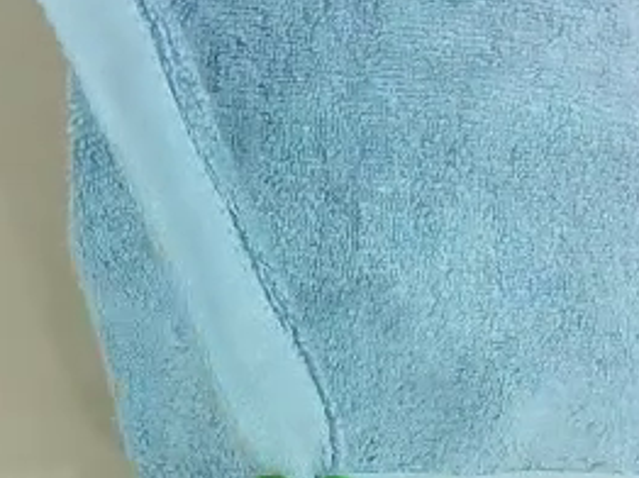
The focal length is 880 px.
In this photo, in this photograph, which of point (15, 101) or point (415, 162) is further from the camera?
point (415, 162)

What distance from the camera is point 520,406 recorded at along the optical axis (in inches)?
10.23

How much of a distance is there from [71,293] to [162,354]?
30 mm

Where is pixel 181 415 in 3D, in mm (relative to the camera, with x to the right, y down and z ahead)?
(-38, 48, 236)

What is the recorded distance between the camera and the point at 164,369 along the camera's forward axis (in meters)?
0.232

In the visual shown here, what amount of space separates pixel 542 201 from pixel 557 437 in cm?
7.6

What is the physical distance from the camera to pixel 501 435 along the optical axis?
0.261 m

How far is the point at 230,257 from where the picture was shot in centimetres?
15.2

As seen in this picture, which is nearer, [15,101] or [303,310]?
[15,101]

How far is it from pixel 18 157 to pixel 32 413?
7.3 centimetres

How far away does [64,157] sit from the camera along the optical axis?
222 millimetres

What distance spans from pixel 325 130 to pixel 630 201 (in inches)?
3.66

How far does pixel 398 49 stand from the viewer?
9.00 inches

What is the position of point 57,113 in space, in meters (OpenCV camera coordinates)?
(-0.067, -0.033, 0.219)

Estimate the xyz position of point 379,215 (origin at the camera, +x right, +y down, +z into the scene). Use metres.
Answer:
(0.016, -0.006, 0.238)

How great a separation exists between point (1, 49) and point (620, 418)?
21.3cm

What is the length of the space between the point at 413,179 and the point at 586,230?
55 millimetres

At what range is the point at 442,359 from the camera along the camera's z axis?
25.2 centimetres

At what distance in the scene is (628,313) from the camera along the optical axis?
0.848ft

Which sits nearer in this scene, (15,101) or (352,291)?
(15,101)

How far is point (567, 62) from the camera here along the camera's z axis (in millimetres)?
237
